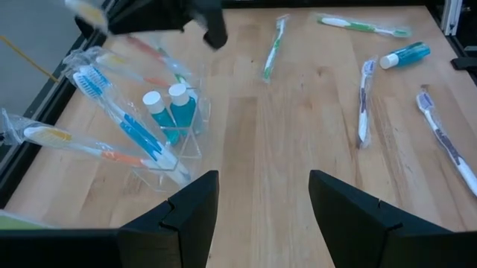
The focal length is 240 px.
> How far is the white cap at (390, 60) beyond where the jaws currently end, along the gripper axis? Use centimetres. A rough figure will do. Use a full sentence.
The approach depth from the fingertips to the white cap at (390, 60) is about 35 centimeters.
> From the wrist cam's point of view, where is the white cap at (390, 60) relative to the gripper's aim, horizontally and vertically? Use centimetres. A rough figure will do. Use a full sentence.
The horizontal and vertical correction to target the white cap at (390, 60) is 25 centimeters right and 4 centimeters up.
